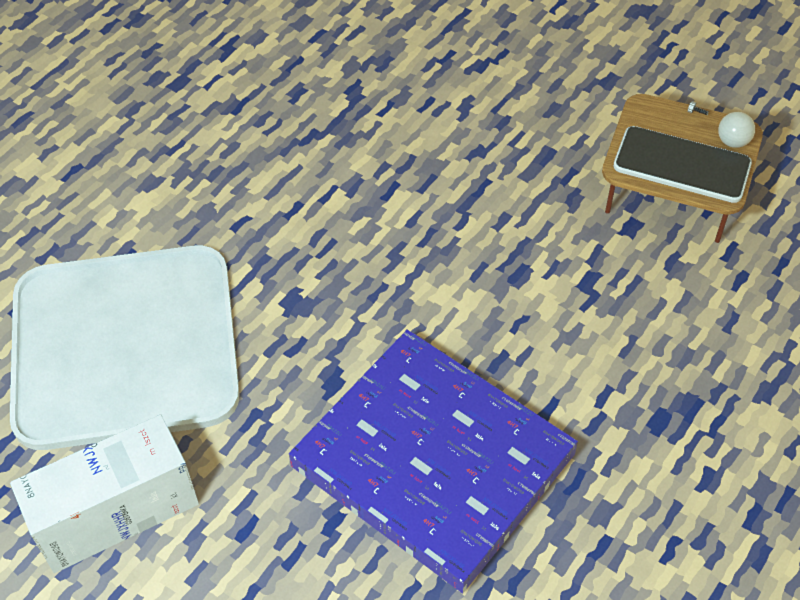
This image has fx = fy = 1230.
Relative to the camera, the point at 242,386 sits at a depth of one hundred thirty-nine centimetres.
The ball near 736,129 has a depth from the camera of one hundred forty-six centimetres.
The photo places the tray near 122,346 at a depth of one hundred forty-two centimetres.
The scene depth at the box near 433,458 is one hundred thirty centimetres.
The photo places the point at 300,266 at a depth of one hundred forty-nine centimetres.
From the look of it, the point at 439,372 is one hundred thirty-seven centimetres from the camera.
